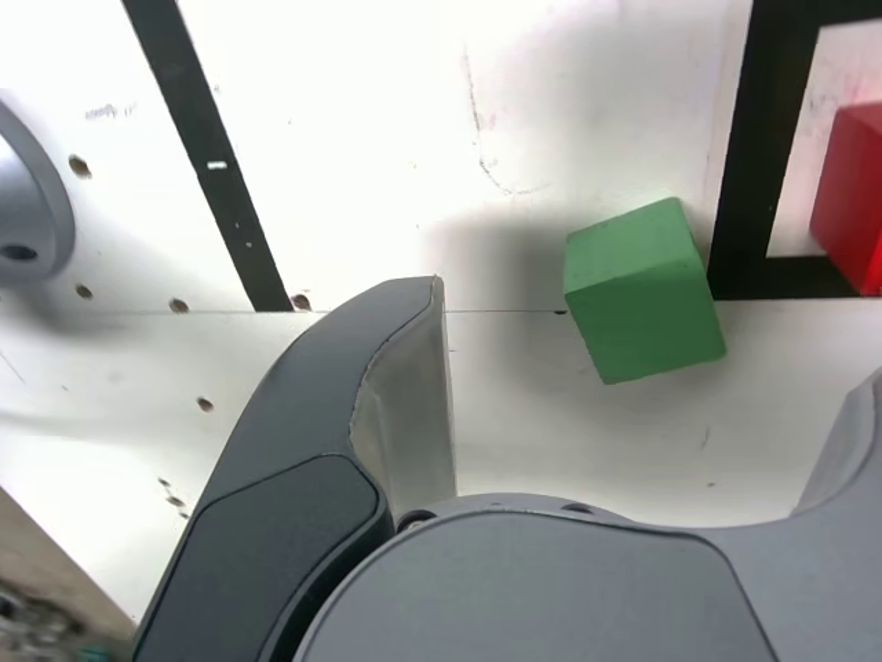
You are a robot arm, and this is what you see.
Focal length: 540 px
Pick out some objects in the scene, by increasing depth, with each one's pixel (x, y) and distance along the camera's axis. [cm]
- red cube: [846, 219]; 15.2 cm
- green cube: [638, 295]; 15.9 cm

